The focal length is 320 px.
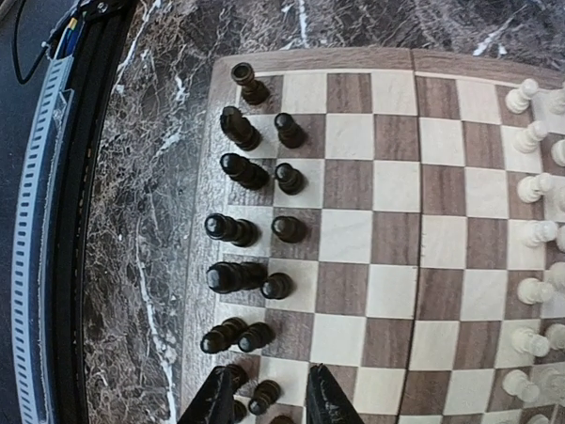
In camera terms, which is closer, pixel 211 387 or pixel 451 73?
pixel 211 387

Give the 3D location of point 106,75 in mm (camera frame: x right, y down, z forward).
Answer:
(-179, -142, 277)

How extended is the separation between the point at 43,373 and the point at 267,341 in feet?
0.861

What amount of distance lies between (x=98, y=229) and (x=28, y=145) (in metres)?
0.166

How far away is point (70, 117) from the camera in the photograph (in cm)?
27.8

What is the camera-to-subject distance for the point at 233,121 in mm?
170

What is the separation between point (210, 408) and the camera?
0.220 feet

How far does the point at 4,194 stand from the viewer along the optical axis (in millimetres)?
287

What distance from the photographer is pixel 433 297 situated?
16.8cm

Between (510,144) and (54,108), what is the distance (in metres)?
0.422

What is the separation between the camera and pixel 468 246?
168 millimetres

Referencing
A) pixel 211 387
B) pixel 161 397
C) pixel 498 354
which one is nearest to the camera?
pixel 211 387

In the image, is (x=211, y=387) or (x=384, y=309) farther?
(x=384, y=309)

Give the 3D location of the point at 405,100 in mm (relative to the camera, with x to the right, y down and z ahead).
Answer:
(79, -71, 187)

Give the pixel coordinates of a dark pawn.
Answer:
(263,396)

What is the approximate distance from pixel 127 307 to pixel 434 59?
29.7 centimetres

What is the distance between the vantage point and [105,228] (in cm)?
24.9

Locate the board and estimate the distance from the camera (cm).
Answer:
[315,58], 20.4 cm

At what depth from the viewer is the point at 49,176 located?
0.270 m
